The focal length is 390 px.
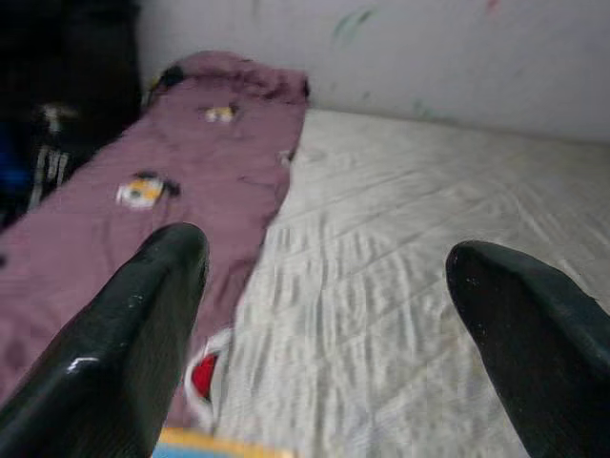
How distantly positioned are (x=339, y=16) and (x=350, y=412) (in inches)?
45.50

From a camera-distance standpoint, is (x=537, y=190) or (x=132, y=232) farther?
(x=537, y=190)

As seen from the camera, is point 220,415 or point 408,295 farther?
point 408,295

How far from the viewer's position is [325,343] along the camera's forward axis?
519 mm

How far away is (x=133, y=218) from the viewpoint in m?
0.665

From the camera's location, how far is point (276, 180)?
0.833m

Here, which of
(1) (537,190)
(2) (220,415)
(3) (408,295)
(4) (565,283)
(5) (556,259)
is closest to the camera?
(4) (565,283)

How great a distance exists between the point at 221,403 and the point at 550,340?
425mm

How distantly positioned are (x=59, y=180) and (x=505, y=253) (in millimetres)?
1166

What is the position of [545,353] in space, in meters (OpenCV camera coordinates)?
(0.040, 0.021, 0.065)

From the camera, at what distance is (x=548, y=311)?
0.065 meters

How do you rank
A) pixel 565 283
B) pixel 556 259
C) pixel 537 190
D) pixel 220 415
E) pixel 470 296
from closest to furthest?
pixel 565 283 → pixel 470 296 → pixel 220 415 → pixel 556 259 → pixel 537 190

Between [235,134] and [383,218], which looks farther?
[235,134]

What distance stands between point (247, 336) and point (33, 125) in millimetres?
935

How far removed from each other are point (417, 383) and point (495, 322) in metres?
0.449

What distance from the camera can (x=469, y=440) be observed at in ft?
1.410

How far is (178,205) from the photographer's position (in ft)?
2.333

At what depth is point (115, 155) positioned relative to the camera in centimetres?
84.6

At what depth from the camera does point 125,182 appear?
2.504 feet

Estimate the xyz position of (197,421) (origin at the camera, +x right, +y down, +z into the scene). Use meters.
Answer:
(-0.112, 0.197, 0.395)

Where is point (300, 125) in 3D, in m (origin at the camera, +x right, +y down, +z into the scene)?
(-0.020, -0.301, 1.131)

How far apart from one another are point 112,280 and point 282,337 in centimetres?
47.0

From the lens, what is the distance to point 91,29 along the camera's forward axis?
97.0cm
